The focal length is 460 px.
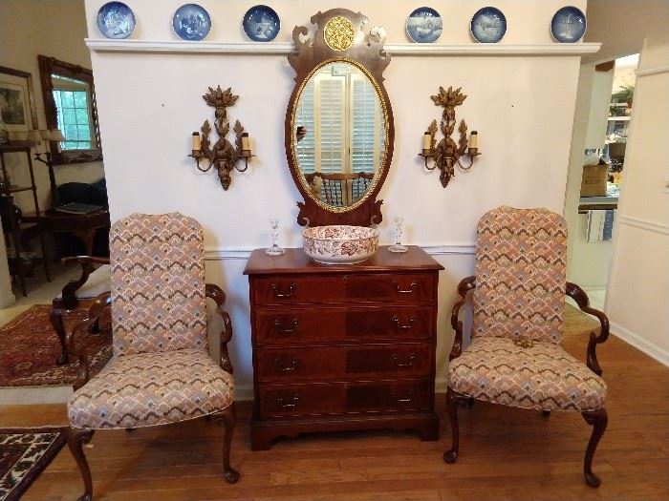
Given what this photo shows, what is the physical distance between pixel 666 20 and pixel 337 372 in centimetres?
310

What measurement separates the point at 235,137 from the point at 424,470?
6.07 feet

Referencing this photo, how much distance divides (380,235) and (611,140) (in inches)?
151

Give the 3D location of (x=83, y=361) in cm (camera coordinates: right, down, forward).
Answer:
(-109, 48, 201)

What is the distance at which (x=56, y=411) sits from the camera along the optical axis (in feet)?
8.43

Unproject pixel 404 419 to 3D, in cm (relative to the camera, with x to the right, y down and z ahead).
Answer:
(35, 84, 230)

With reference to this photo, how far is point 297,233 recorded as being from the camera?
2.52 metres

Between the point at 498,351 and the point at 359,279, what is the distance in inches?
28.2

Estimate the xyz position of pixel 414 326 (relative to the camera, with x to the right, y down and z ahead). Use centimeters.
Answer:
(38, 37, 222)

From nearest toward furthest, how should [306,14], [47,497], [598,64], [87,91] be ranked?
[47,497] < [306,14] < [598,64] < [87,91]

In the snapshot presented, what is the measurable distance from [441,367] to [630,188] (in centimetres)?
206

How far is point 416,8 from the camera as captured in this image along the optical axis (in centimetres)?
230

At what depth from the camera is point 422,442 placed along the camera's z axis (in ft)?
7.58

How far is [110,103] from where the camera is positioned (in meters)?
2.29

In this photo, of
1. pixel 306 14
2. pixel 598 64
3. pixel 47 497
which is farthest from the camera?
pixel 598 64

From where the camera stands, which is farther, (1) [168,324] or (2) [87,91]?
(2) [87,91]

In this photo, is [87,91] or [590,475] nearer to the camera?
[590,475]

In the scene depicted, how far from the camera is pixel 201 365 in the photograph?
2.04 meters

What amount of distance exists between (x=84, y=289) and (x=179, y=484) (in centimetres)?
188

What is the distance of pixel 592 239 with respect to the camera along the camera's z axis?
4406 millimetres

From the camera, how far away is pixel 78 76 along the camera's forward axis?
5.52 m

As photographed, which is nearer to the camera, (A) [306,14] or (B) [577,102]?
(A) [306,14]

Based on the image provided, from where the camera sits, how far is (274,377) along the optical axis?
2219 millimetres
